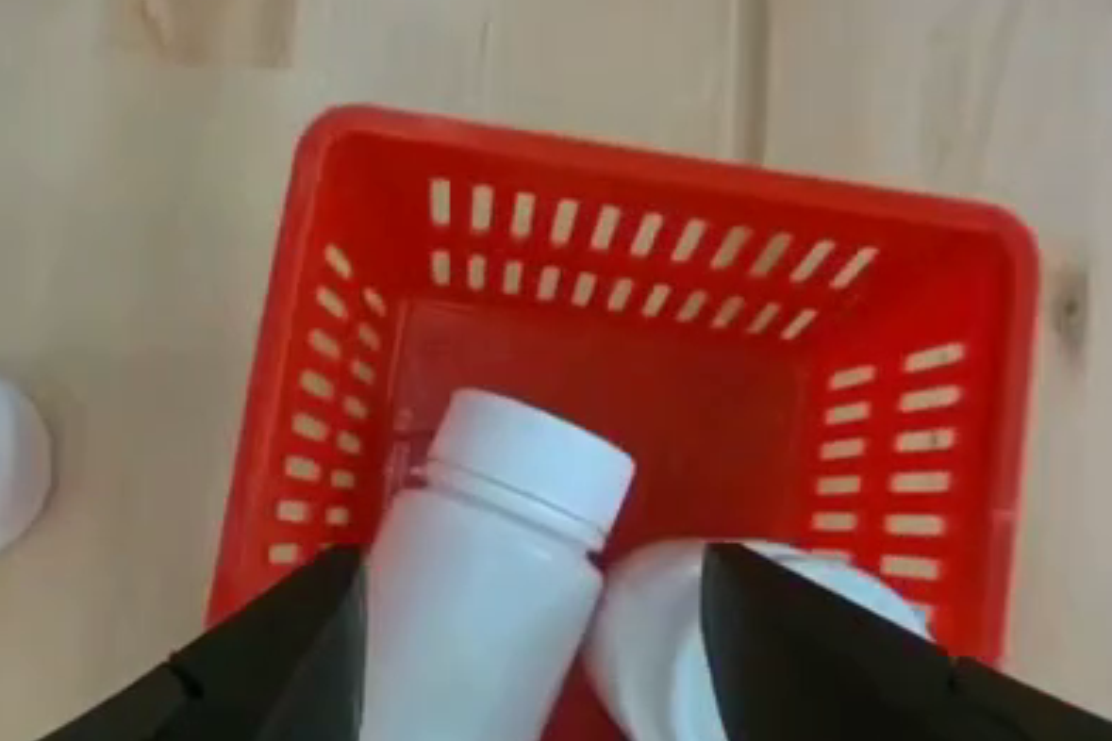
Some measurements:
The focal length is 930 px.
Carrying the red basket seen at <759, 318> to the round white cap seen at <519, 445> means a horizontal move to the left in the frame.
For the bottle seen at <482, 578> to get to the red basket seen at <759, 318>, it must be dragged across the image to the right.
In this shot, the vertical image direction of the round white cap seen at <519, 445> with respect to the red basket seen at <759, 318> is down.
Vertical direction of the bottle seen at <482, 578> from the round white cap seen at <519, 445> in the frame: down
